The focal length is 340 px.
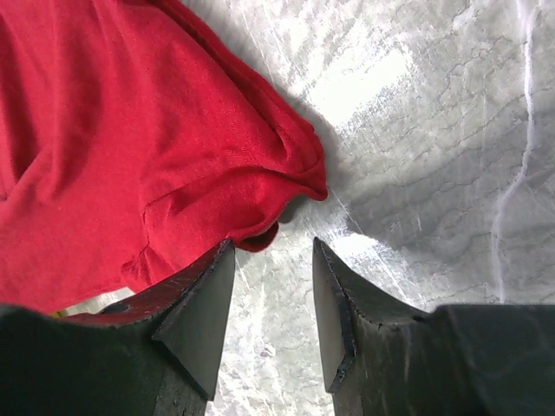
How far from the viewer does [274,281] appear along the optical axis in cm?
20.1

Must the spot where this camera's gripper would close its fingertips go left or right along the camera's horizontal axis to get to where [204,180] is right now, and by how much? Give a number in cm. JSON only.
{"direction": "left", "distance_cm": 3.5}

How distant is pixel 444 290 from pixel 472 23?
0.098 m

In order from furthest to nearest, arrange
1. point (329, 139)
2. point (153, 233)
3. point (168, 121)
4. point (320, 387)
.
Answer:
point (320, 387), point (153, 233), point (168, 121), point (329, 139)

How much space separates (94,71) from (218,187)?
112 mm

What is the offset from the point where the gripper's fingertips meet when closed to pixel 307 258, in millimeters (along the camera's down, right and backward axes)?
(9, 17, -29)

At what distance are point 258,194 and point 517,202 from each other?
101mm

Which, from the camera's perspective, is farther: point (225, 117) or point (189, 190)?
point (189, 190)

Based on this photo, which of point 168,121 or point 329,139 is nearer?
point 329,139

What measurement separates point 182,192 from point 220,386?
8.03 inches

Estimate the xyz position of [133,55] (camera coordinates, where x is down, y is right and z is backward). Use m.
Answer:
(-0.072, -0.072, -0.162)

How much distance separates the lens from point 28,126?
0.290 m

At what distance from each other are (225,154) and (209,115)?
1.9 centimetres

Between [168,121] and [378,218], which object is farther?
[168,121]

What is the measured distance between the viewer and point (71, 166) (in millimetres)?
248

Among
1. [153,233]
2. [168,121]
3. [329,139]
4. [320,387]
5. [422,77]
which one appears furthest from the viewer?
[320,387]

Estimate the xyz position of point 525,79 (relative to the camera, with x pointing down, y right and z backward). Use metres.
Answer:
(-0.037, 0.071, -0.099)

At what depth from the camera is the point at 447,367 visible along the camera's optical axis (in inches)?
1.30

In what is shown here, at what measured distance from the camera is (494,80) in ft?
0.339

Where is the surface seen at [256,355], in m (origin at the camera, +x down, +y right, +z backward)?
(0.108, -0.020, -0.244)

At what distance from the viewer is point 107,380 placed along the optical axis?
0.172 ft

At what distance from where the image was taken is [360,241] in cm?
15.5

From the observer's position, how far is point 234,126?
0.149 metres

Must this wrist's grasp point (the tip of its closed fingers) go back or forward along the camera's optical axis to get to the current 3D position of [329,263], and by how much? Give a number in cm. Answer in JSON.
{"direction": "back", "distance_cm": 3.8}

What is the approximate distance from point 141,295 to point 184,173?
0.099m

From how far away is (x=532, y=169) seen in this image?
106 mm

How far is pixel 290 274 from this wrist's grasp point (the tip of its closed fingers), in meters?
0.046
